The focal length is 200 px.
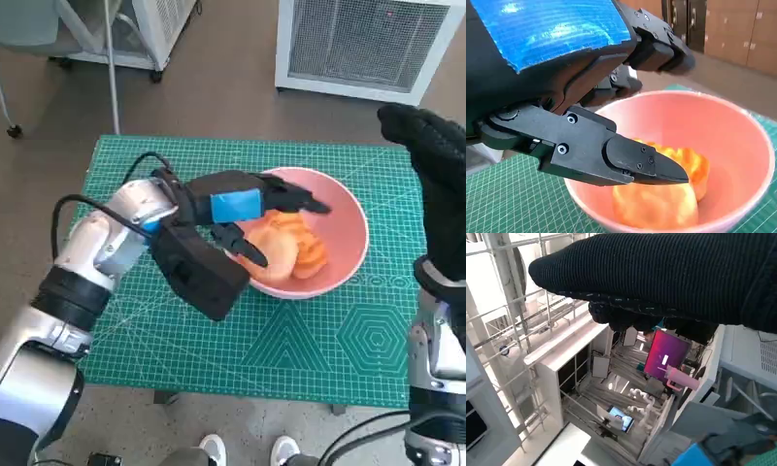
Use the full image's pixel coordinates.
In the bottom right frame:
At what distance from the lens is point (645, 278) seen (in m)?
0.064

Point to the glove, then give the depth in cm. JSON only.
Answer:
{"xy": [669, 276], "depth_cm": 6.1}

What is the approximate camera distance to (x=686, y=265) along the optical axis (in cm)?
5.8

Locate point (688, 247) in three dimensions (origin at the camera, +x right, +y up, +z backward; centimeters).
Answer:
(2.0, 3.0, -5.7)

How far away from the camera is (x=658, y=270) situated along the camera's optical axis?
0.061 metres

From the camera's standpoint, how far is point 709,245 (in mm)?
55

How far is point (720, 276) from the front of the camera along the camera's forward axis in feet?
0.181

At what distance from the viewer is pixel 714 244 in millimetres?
55

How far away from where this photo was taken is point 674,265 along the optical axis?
5.9 cm

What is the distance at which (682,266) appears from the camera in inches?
2.30
